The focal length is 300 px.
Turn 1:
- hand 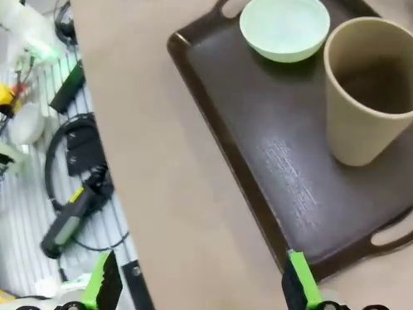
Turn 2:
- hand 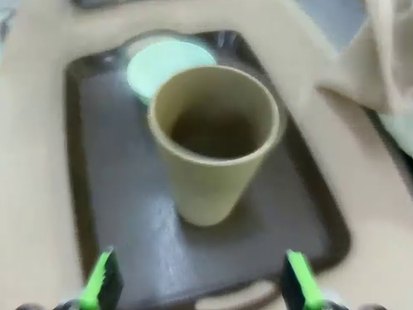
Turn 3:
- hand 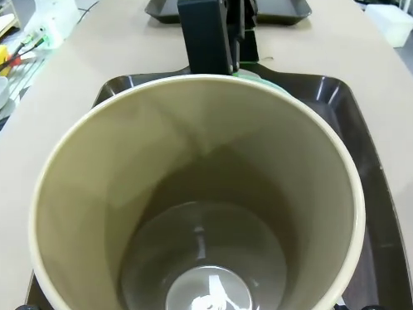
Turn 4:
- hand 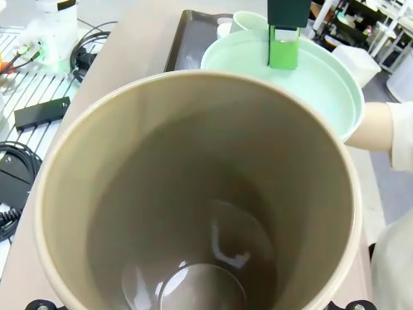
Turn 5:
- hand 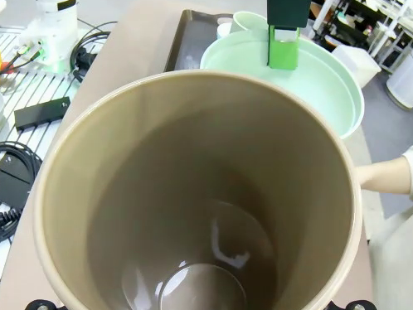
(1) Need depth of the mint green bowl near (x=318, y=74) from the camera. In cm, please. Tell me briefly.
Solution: About 22.2 cm from the camera.
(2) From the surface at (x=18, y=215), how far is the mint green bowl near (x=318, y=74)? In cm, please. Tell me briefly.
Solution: Somewhere around 55.7 cm.
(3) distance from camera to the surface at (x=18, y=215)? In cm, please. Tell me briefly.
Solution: 49.5 cm.
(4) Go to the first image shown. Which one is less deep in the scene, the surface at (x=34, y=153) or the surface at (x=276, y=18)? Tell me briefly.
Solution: The closer one is the surface at (x=276, y=18).
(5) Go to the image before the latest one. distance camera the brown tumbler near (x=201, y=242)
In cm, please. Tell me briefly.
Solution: It's roughly 15.5 cm from the lens.
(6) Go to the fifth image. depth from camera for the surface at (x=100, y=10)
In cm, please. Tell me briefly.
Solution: It's about 224.7 cm away.
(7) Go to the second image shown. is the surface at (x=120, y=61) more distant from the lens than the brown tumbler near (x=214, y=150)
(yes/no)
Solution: Yes.
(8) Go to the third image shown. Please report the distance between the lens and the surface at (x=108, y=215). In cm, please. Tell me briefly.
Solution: Maybe 11.9 cm.
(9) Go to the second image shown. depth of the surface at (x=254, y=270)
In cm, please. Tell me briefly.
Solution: The camera is 29.8 cm from the surface at (x=254, y=270).
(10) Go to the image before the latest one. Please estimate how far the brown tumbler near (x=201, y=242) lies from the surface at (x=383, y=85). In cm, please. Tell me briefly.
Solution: They're about 344.2 cm apart.
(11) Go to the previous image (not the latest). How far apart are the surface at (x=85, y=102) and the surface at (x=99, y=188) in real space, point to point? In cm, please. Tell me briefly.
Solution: About 47.5 cm.
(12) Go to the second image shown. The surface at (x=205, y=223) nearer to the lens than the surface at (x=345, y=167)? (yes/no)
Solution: Yes.
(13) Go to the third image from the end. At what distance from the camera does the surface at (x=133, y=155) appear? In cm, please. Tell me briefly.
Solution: Roughly 12.0 cm from the viewpoint.
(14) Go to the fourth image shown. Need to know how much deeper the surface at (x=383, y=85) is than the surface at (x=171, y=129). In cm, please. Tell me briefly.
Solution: 274.4 cm.
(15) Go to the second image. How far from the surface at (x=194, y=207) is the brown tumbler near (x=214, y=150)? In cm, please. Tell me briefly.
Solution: Approximately 6.5 cm.
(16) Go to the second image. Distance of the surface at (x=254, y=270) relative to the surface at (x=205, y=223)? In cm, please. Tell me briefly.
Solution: About 7.3 cm.
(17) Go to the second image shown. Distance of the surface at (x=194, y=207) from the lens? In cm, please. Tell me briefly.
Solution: It's about 26.2 cm away.
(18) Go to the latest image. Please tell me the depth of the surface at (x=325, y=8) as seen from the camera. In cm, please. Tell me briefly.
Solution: Estimated at 257.0 cm.
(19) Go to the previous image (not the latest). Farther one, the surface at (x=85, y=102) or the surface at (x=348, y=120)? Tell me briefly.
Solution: The more distant is the surface at (x=85, y=102).
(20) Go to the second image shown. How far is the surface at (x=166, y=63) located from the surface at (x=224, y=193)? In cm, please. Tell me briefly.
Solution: Somewhere around 23.3 cm.
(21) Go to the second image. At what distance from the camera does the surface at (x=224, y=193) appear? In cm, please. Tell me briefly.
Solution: About 22.4 cm from the camera.
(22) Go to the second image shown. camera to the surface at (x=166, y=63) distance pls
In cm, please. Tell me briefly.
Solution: Roughly 38.7 cm.
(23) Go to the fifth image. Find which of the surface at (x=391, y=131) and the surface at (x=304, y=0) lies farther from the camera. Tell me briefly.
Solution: The farther one is the surface at (x=391, y=131).
